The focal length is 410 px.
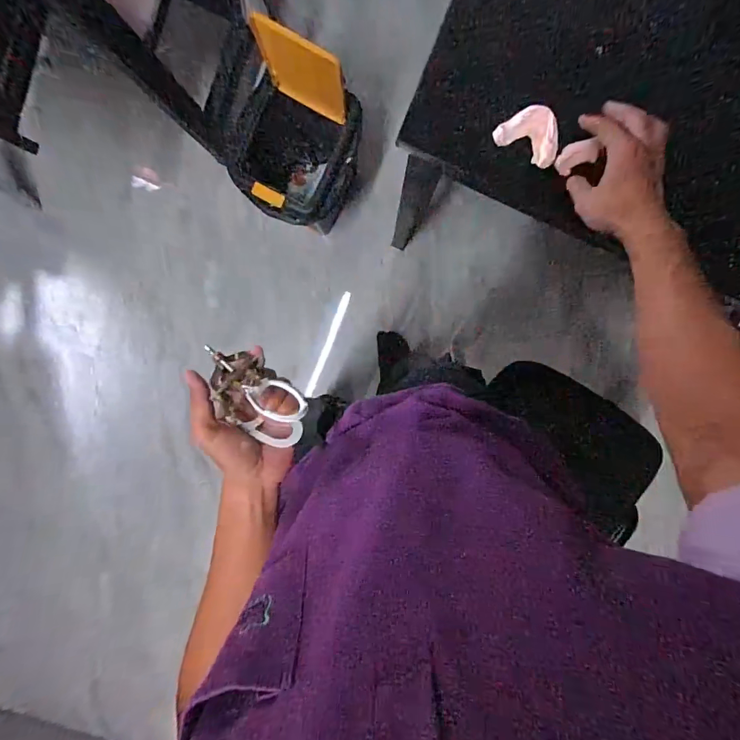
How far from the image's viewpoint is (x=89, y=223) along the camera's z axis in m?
1.303

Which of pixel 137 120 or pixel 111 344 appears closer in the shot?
pixel 137 120

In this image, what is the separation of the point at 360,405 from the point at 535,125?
404mm

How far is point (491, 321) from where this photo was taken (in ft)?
4.312

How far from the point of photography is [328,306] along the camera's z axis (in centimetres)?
135.6

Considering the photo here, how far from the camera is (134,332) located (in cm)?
136.9

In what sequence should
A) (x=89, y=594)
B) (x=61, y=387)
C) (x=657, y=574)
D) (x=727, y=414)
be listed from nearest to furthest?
(x=657, y=574)
(x=727, y=414)
(x=61, y=387)
(x=89, y=594)

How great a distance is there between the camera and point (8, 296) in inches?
51.73

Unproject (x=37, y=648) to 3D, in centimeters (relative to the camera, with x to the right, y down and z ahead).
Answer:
(-116.9, 98.6, 144.1)

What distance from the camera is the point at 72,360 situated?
134.0 centimetres

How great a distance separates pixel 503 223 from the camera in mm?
1249

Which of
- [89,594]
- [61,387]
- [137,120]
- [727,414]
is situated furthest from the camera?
[89,594]

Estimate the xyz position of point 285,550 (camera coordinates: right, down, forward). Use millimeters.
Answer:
(-70, 151, 339)

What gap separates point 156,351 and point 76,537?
74.7 centimetres

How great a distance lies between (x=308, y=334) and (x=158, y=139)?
2.302 feet

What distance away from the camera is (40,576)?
145.2 cm

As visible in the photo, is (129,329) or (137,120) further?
(129,329)

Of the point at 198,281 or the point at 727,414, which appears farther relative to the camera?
the point at 198,281

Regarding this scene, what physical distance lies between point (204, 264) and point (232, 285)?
105 millimetres

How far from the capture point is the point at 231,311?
4.530ft

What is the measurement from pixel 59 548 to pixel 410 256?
1576 millimetres

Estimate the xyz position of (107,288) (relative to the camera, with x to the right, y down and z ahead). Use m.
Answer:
(-0.836, -0.258, 1.347)

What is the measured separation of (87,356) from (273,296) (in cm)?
61.9
